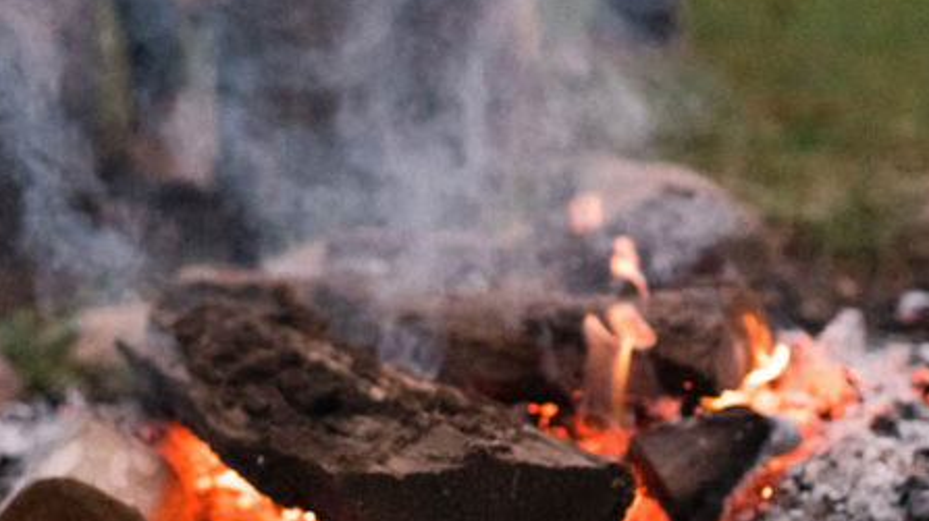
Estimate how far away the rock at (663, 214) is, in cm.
336.1
